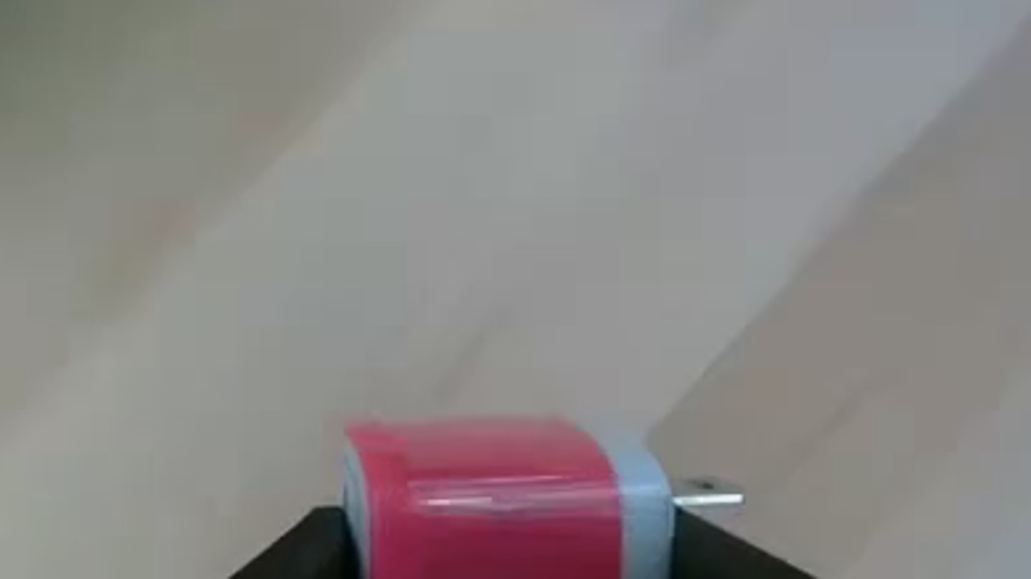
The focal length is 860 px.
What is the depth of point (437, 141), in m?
0.167
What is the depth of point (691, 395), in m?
0.167
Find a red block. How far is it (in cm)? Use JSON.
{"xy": [498, 553], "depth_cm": 9.3}
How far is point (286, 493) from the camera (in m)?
0.165
